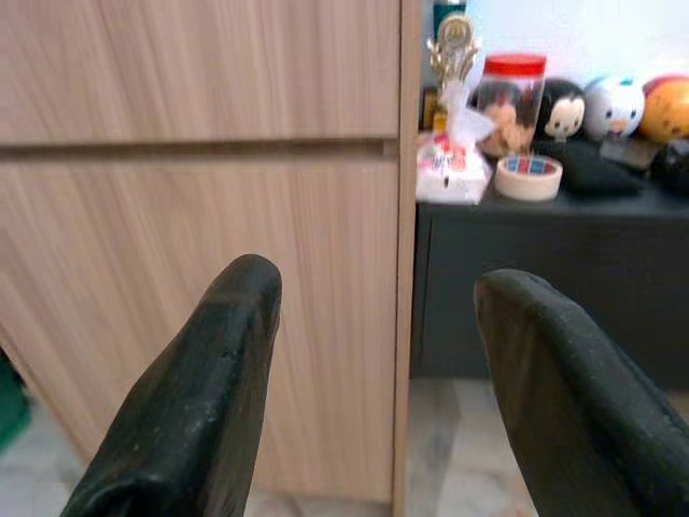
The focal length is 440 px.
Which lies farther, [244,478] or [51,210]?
[51,210]

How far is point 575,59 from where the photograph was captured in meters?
0.858

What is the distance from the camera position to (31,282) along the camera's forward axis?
1.785 feet

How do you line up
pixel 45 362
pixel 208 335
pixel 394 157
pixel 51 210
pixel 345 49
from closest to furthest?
pixel 208 335
pixel 345 49
pixel 394 157
pixel 51 210
pixel 45 362

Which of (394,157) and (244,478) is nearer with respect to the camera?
(244,478)

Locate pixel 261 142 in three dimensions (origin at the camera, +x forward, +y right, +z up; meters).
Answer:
(0.412, -0.081, 0.106)

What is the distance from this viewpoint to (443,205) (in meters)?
0.616

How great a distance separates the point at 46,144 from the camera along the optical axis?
0.436m

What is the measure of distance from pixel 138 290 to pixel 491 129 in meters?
0.526

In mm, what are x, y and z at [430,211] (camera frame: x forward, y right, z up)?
(615, 116, 62)

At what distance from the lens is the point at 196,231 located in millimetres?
469

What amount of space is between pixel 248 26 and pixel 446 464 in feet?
2.811

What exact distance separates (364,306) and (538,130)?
573mm

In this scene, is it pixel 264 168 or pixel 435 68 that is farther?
pixel 435 68

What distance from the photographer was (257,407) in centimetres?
8.0

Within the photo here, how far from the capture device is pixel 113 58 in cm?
37.8

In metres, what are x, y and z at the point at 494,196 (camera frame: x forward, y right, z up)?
(0.635, 0.213, 0.086)

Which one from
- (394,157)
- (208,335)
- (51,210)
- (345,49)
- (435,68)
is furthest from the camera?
(435,68)

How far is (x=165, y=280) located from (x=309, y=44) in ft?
1.037

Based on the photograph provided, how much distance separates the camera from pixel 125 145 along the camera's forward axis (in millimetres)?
427

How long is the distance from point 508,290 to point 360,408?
55.6 centimetres

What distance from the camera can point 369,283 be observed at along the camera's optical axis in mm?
481

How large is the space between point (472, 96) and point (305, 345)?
0.571 m
